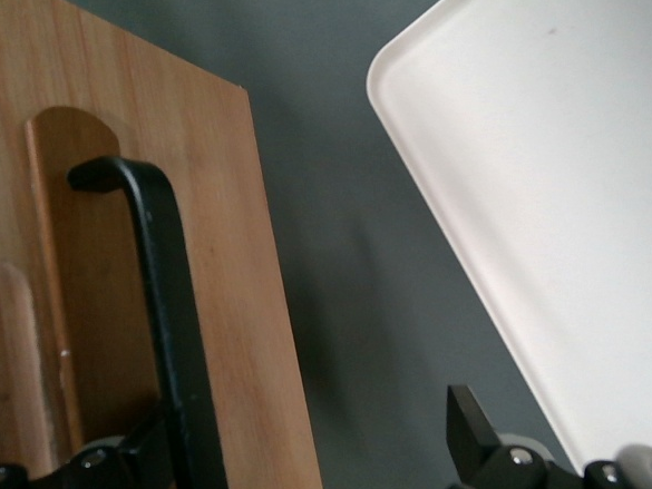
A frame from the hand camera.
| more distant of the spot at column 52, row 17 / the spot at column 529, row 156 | the spot at column 529, row 156 |
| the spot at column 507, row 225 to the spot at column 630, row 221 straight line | 8 cm |
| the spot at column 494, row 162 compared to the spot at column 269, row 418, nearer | the spot at column 269, row 418 |
